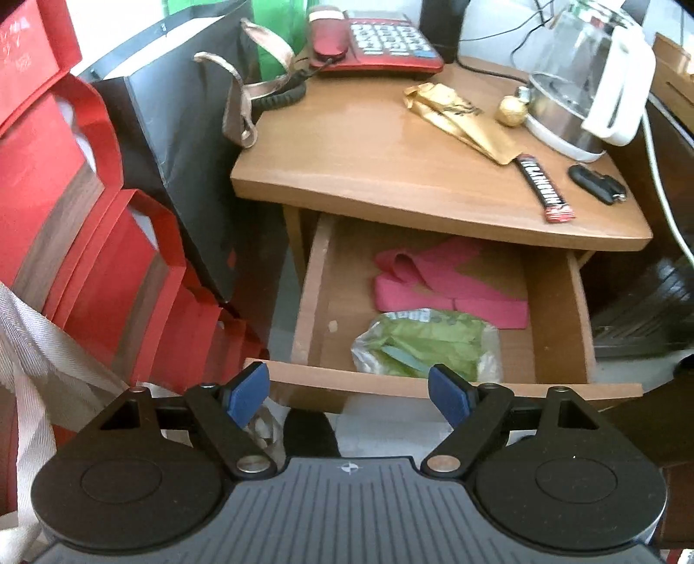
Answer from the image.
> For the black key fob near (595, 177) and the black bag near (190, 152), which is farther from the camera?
The black key fob.
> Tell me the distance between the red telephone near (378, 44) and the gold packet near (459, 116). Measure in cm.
About 17.6cm.
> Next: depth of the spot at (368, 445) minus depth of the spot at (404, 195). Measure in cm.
About 32.3cm.
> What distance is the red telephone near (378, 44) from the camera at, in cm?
About 33.6cm.
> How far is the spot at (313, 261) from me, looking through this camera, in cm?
About 31.2cm.
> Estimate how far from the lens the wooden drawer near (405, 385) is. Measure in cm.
About 21.6cm.
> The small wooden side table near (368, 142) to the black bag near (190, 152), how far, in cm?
About 16.2cm.
